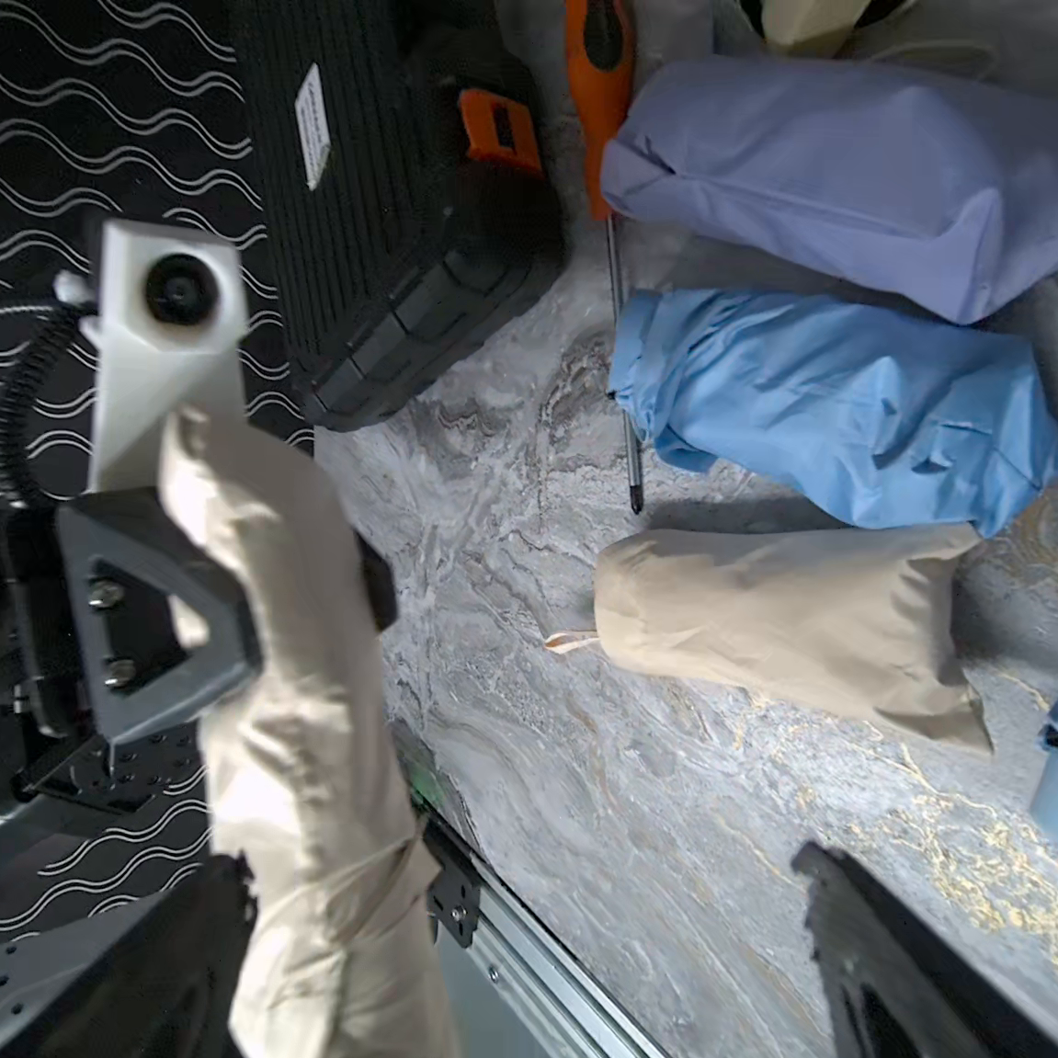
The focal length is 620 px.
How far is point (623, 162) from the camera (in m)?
0.268
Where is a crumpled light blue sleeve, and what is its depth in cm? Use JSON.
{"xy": [821, 409], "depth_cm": 21.8}
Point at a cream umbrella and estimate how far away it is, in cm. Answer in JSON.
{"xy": [296, 724], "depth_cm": 14.5}
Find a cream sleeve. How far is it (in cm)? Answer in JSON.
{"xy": [786, 619], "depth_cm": 23.8}
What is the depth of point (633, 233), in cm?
33.1
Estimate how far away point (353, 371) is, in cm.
43.5
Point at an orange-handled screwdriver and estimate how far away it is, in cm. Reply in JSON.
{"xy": [597, 59], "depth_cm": 30.2}
